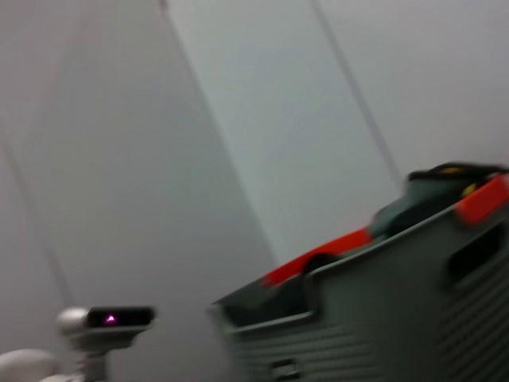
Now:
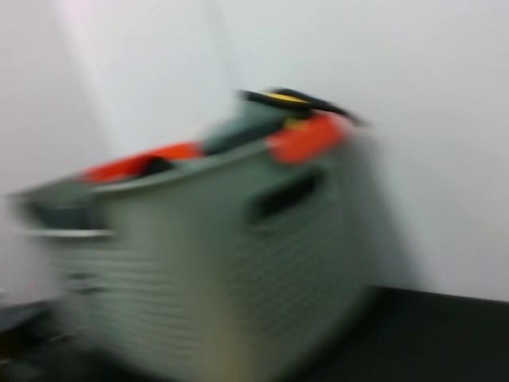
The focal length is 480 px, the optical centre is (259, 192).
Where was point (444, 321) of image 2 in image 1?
out of view
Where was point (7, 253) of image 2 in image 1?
[170, 371]
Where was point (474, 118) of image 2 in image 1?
out of view
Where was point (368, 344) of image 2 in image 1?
out of view
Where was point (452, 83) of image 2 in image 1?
out of view
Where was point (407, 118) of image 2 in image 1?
out of view
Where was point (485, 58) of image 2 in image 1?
out of view
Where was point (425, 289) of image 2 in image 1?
out of view
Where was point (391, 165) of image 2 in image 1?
out of view
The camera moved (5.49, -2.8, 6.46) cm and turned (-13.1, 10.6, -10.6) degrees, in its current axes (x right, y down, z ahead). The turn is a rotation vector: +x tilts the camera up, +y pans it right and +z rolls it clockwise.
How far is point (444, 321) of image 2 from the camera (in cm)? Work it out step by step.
In image 1: out of view, so can't triangulate
Estimated depth ~ 47.7 cm
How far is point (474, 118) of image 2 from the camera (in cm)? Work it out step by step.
In image 1: out of view, so can't triangulate
Estimated depth ~ 43.7 cm
